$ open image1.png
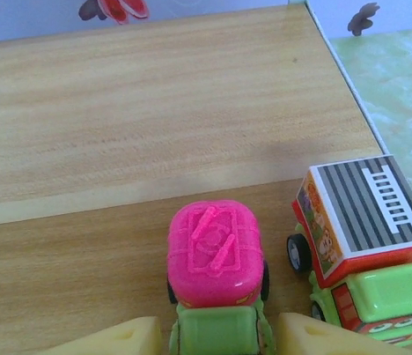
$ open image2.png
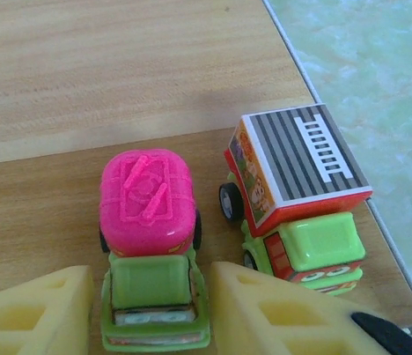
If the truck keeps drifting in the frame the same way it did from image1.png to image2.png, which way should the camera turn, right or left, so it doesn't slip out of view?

Left.

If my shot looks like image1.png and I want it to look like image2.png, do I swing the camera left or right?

Right.

